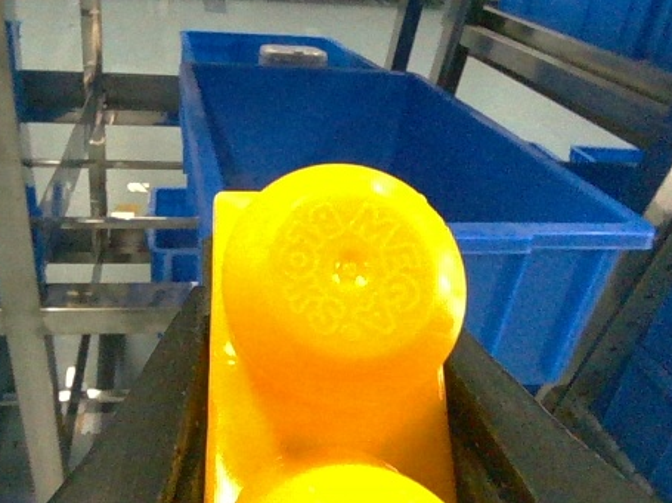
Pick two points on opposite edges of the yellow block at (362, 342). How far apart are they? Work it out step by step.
Real size: about 3.0 cm
Edges: (211, 338), (452, 345)
Size in the image = sqrt((452 - 211)^2 + (345 - 338)^2) = 241 px
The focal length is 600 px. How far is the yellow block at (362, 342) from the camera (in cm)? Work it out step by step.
Distance = focal length * real size / size in the image = 600 * 3.0 / 241 = 7.5 cm
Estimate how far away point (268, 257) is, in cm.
7.0
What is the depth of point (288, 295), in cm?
6.8
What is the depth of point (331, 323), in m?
0.067
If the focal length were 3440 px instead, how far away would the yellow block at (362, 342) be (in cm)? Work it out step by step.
Distance = focal length * real size / size in the image = 3440 * 3.0 / 241 = 42.8 cm
